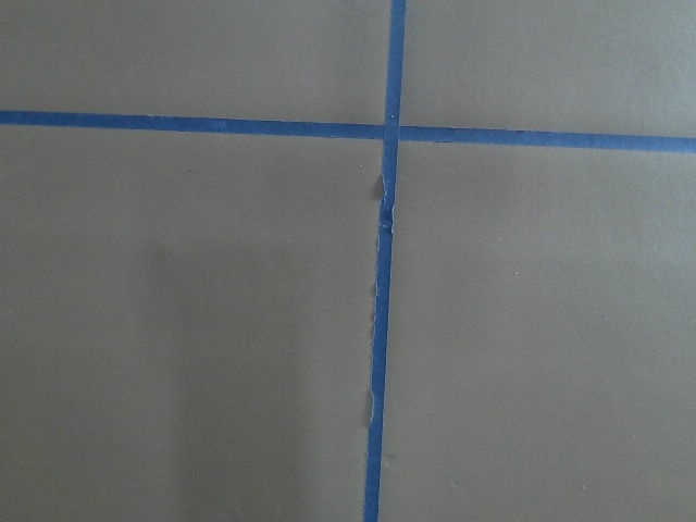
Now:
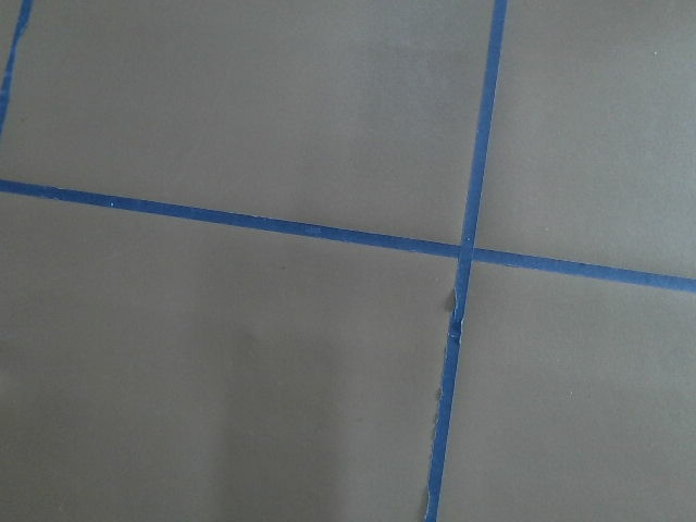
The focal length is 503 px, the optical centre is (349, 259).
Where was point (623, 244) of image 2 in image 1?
[564, 104]
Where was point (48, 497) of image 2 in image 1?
out of view
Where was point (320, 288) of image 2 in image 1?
[233, 189]
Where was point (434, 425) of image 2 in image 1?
[372, 324]
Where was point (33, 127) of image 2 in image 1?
out of view
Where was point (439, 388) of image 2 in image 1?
[375, 284]
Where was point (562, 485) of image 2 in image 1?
[513, 371]
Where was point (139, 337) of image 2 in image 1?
[40, 265]
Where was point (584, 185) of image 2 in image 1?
[517, 42]
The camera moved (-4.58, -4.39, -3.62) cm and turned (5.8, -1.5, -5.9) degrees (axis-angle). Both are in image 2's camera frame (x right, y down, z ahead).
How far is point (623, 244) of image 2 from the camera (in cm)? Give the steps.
In image 1: (564, 104)
Lens distortion: small
With the camera's turn undone = (564, 104) rotated by (-5.8, 1.5, 5.9) degrees = (587, 180)
Parallax in y = 180 − 244 = -64 px
Pixels from centre = 180 − 259 = -79 px
Depth = (focal length × move down − pixels from centre × move ahead) ÷ parallax = (503 × (-4.39) − (-79) × (-3.62)) ÷ (-64) = (-2208.17 − 285.98) ÷ (-64) = -2494.15 ÷ (-64) = 39.0 cm
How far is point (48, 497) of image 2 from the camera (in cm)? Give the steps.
In image 1: out of view, so can't triangulate
Estimated depth ≈ 39.0 cm
